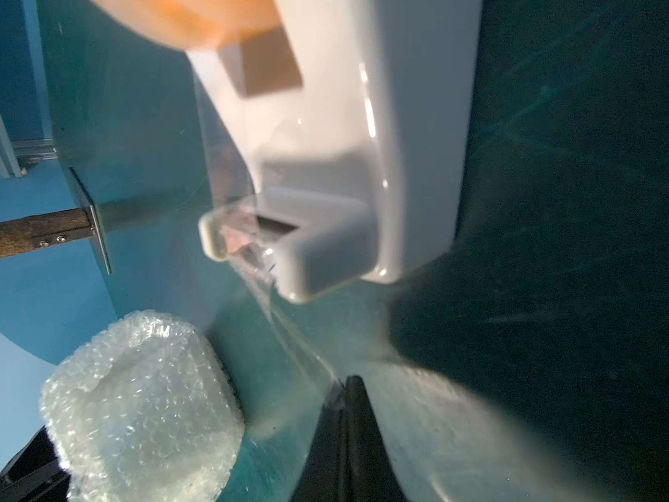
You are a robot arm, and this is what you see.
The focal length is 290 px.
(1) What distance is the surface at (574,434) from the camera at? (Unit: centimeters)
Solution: 6.9 cm
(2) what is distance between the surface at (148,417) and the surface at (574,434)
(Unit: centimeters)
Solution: 21.5 cm
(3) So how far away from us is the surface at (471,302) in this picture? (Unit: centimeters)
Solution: 7.6 cm
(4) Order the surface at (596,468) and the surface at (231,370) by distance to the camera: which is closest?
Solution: the surface at (596,468)
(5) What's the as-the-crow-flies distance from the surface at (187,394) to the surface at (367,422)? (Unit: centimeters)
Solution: 17.2 cm
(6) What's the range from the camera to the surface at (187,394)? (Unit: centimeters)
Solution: 20.0 cm
